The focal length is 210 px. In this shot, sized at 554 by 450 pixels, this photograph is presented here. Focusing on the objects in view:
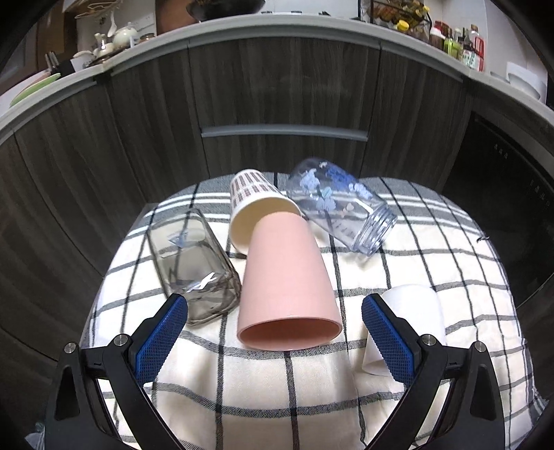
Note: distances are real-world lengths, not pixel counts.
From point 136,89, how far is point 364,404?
0.959 metres

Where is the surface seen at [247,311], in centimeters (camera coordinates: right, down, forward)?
(-1.8, 4.9, 13.0)

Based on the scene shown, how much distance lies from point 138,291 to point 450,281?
1.220ft

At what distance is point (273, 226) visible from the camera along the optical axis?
178mm

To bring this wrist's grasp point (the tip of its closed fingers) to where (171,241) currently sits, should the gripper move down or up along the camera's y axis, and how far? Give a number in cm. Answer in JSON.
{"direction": "up", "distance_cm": 2.9}

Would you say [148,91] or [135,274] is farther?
[148,91]

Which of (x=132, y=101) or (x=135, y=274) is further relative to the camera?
(x=132, y=101)

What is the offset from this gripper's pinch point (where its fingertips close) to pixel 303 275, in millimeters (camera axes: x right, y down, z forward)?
(20, -8, 10)

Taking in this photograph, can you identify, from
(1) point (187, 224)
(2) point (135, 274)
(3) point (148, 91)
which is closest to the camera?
(1) point (187, 224)

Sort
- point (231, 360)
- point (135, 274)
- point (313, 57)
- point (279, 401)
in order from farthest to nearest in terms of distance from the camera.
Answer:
point (313, 57) > point (135, 274) > point (231, 360) > point (279, 401)

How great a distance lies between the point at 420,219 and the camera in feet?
0.870

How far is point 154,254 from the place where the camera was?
16.7 centimetres

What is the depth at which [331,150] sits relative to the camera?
0.691 m

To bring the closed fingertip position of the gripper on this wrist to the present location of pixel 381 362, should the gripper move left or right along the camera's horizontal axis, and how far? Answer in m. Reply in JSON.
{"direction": "right", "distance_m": 0.075}

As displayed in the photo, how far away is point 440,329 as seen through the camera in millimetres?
106

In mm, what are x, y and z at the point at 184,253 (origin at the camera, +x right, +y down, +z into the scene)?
(-76, 16, 167)

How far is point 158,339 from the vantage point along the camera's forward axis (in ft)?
0.233

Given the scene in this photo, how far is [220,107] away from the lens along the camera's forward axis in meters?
0.601

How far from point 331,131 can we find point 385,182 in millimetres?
408

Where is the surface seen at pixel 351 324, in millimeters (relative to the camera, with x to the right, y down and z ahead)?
(71, 82, 175)

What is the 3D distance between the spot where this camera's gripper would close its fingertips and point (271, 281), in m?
0.007

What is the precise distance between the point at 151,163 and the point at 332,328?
0.916 m

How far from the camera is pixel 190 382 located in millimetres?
137

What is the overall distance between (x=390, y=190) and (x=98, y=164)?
0.911m

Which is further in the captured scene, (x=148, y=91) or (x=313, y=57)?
(x=148, y=91)

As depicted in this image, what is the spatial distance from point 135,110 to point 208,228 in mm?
760

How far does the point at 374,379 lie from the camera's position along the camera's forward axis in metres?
0.136
